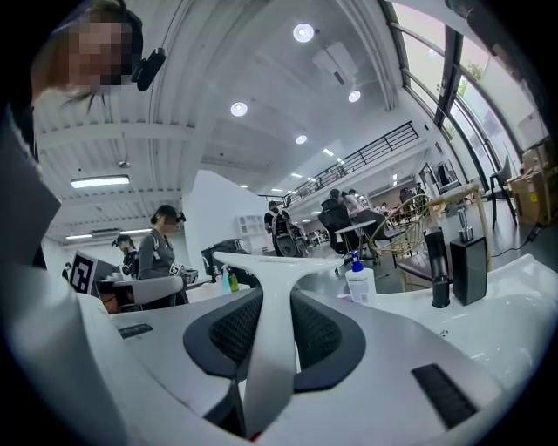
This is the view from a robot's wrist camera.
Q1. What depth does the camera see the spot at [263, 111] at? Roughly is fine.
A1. 13 feet

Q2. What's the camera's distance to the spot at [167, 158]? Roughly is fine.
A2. 6 feet

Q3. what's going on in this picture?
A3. it's a fisheye view of a big, bright white room with high ceilings, where several people are sitting or standing around at workstations, with a white gripper and a pump bottle up close.

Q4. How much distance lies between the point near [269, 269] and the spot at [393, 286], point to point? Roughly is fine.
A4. 5 feet

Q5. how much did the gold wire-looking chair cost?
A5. i can't tell its price from a photo.

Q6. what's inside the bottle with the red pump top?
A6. the pump top is blue, not red

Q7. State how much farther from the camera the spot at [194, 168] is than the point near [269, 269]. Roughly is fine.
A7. 6 feet

